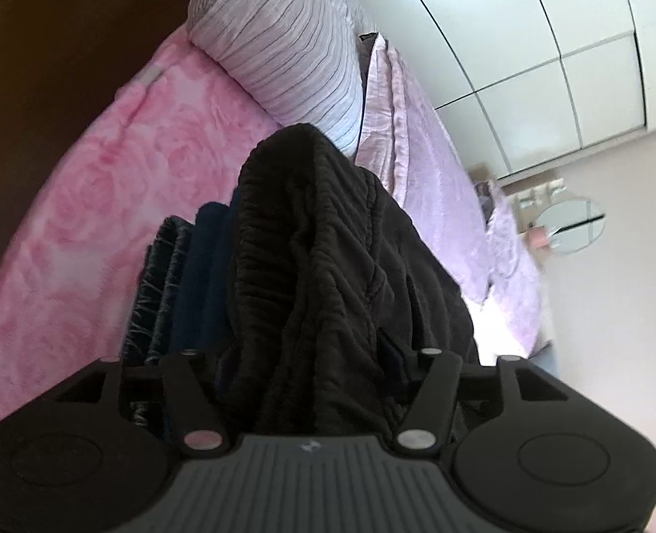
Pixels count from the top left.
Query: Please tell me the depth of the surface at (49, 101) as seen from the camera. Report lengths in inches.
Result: 26.4
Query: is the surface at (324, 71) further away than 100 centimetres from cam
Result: No
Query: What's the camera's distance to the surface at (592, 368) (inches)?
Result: 63.5
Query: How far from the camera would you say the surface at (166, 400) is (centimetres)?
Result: 7.3
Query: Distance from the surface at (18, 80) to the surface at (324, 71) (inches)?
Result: 33.1
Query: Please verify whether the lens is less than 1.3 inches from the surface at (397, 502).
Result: No
